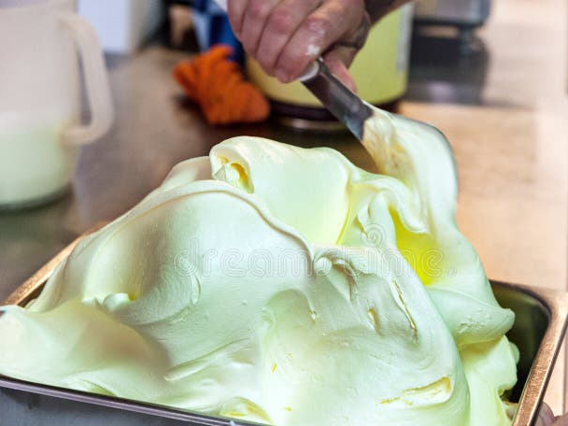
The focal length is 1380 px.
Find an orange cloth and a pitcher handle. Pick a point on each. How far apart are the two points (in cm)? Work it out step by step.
Orange cloth: at (220, 88), depth ≈ 150.9 cm
Pitcher handle: at (90, 81), depth ≈ 126.5 cm
Difference in the image plane ≈ 10.6 cm
Depth difference = 150.9 - 126.5 = 24.4 cm
Distance = sqrt(difference in the image plane^2 + depth difference^2) = sqrt(10.6^2 + 24.4^2) = 26.6 cm
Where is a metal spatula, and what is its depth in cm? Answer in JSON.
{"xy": [337, 97], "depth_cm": 109.0}
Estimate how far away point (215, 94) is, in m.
1.514
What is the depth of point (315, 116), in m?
1.500
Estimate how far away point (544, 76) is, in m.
1.790
